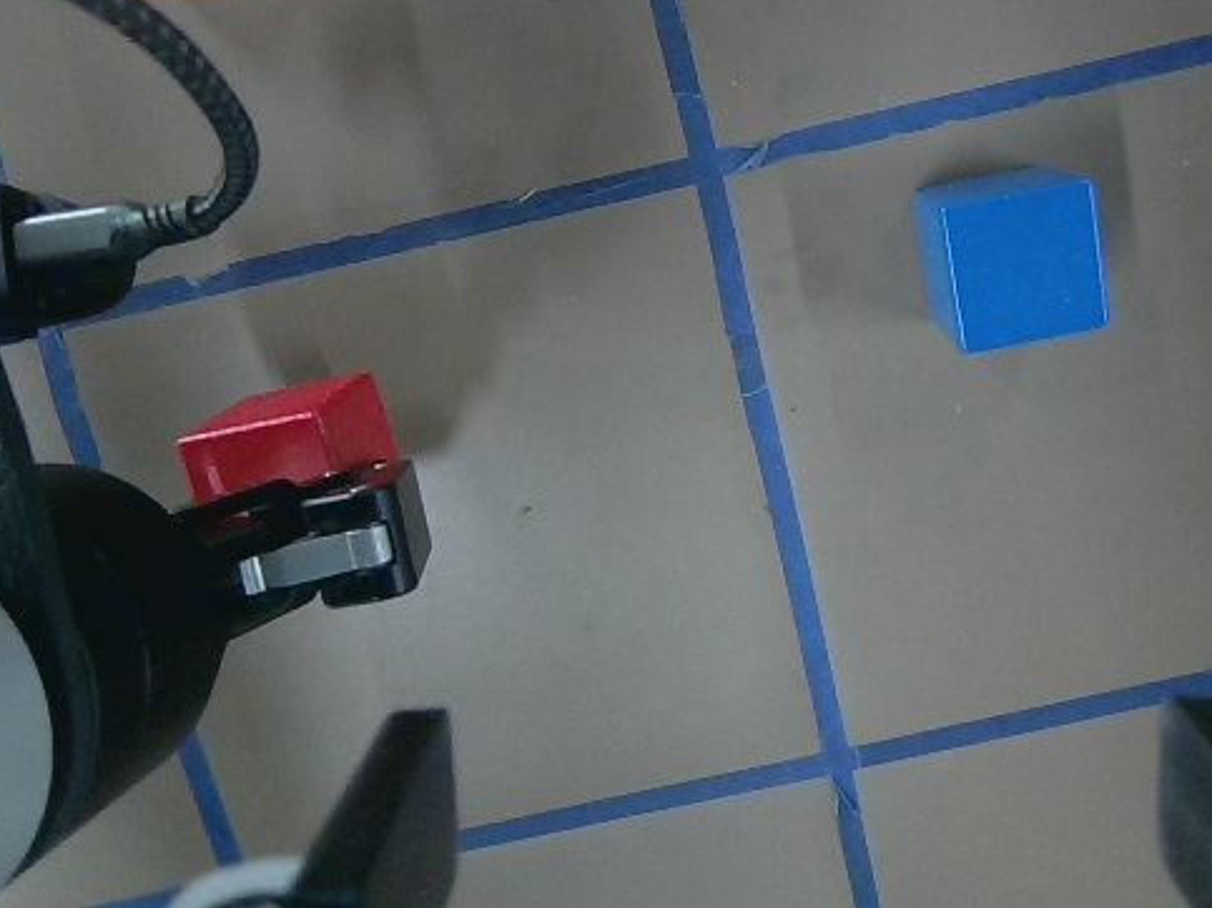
* **the blue block at pixel (1012, 252) width (real):** 0.059 meters.
* **the red block at pixel (309, 432) z distance from camera:** 0.361 meters.
* **spatial distance the blue block at pixel (1012, 252) to the red block at pixel (309, 432):** 0.226 meters.
